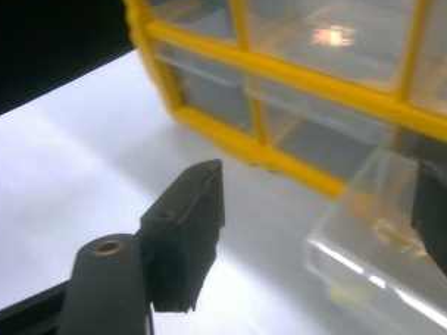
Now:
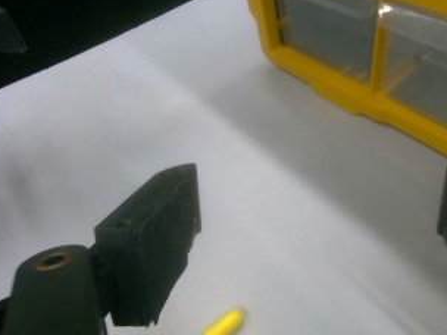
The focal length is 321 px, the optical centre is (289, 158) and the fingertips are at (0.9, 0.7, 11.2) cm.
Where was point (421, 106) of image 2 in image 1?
[300, 156]
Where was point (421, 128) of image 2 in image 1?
[302, 175]
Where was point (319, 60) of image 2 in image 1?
[217, 119]
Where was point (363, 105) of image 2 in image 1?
[256, 157]
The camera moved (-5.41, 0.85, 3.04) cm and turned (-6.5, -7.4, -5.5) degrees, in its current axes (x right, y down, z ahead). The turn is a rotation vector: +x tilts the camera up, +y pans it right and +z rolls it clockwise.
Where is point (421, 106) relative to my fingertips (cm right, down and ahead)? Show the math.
In image 1: (300, 156)
Lens distortion: small
Corrected for the turn = (300, 156) rotated by (6.5, 7.4, 5.5) degrees = (344, 122)
Shift in x = 344 − 421 = -77 px
Pixels from centre = 344 − 289 = 55 px
Depth = (focal length × move right − pixels from centre × move ahead) ÷ shift = (321 × (-5.41) − 55 × 3.04) ÷ (-77) = (-1736.61 − 167.2) ÷ (-77) = -1903.81 ÷ (-77) = 24.7 cm
Right of the camera = (x − centre x) × depth ÷ focal length = (421 − 289) × 24.7 ÷ 321 = 10.2 cm
Down from the camera = (y − centre y) × depth ÷ focal length = (106 − 158) × 24.7 ÷ 321 = -4.0 cm
From the fingertips = (right, down, depth) − fingertips = (10.2, -4.0, 24.7) − (0.9, 0.7, 11.2) = (9.3, -4.7, 13.5) cm
Would closing now pinch that exact spot? no
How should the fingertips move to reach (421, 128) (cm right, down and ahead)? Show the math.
In image 1: (302, 175)
Lens distortion: small
Corrected for the turn = (302, 175) rotated by (6.5, 7.4, 5.5) degrees = (344, 142)
Shift in x = 344 − 421 = -77 px
Pixels from centre = 344 − 289 = 55 px
Depth = (focal length × move right − pixels from centre × move ahead) ÷ shift = (321 × (-5.41) − 55 × 3.04) ÷ (-77) = (-1736.61 − 167.2) ÷ (-77) = -1903.81 ÷ (-77) = 24.7 cm
Right of the camera = (x − centre x) × depth ÷ focal length = (421 − 289) × 24.7 ÷ 321 = 10.2 cm
Down from the camera = (y − centre y) × depth ÷ focal length = (128 − 158) × 24.7 ÷ 321 = -2.3 cm
From the fingertips = (right, down, depth) − fingertips = (10.2, -2.3, 24.7) − (0.9, 0.7, 11.2) = (9.3, -3.0, 13.5) cm
Would closing now pinch that exact spot? no
